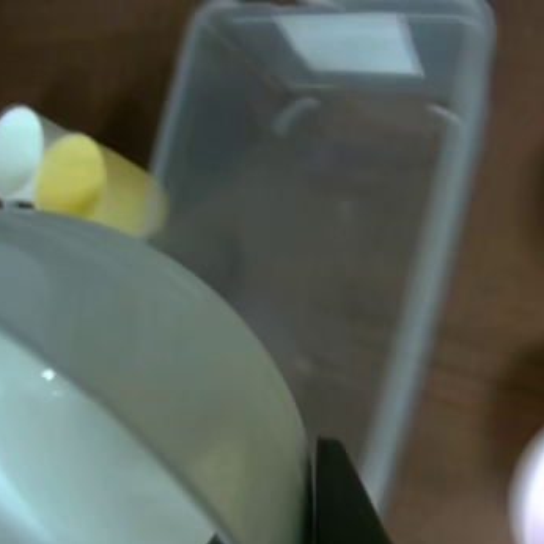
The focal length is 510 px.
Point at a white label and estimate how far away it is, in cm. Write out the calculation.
Location: (343, 41)
Opposite edges: (289, 39), (413, 45)
Size in the image = √((413 - 289)² + (45 - 39)²) = 124 px
Real size ≈ 8.0 cm
Depth = focal length · real size / size in the image = 510 · 8.0 / 124 = 32.9 cm
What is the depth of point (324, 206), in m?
0.38
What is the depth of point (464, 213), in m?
0.33
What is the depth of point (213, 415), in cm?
7.5
